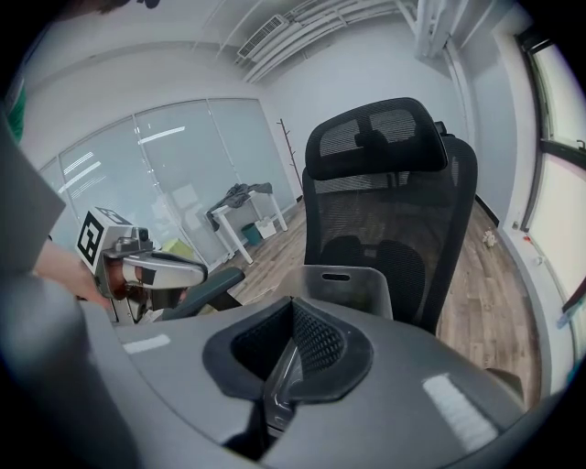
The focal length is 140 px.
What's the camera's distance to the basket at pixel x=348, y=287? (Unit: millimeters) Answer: Its depth is about 370 mm.
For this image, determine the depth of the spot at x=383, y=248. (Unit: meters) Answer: The depth is 0.323 m.
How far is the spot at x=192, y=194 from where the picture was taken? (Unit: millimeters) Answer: I'd say 1550 mm.
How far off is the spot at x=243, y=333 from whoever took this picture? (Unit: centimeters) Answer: That's 5.8 cm.
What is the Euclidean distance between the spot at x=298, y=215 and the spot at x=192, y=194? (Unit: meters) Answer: Around 1.670 m, point to point.
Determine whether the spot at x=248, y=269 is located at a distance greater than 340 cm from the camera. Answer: no
